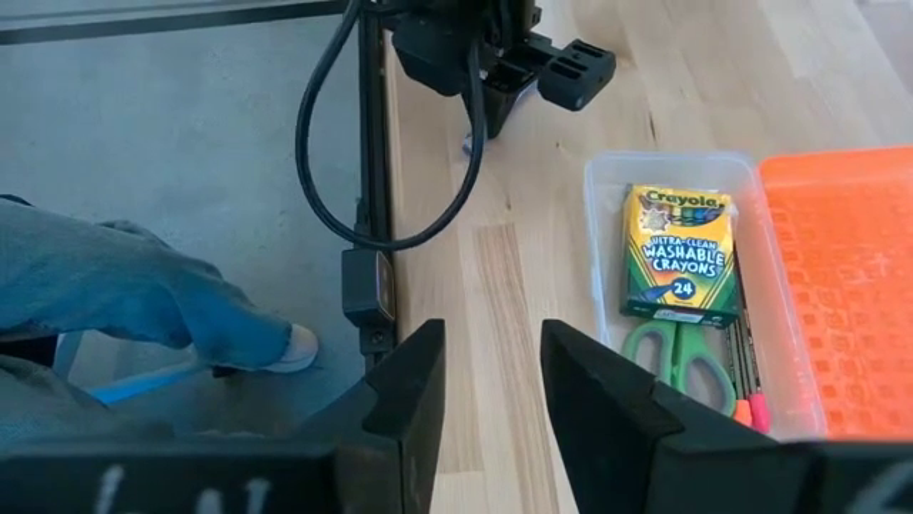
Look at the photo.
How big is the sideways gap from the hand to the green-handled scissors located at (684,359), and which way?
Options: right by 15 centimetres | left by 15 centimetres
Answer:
right by 15 centimetres
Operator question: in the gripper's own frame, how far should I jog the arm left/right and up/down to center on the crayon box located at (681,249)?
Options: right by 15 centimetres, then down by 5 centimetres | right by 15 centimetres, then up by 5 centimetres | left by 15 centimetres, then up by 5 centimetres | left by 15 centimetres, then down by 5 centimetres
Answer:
right by 15 centimetres, then down by 5 centimetres
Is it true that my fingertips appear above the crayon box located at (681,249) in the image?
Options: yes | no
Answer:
no
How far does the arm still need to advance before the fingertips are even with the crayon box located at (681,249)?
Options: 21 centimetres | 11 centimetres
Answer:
21 centimetres
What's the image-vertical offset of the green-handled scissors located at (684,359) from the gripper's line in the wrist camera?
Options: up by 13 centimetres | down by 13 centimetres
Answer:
down by 13 centimetres
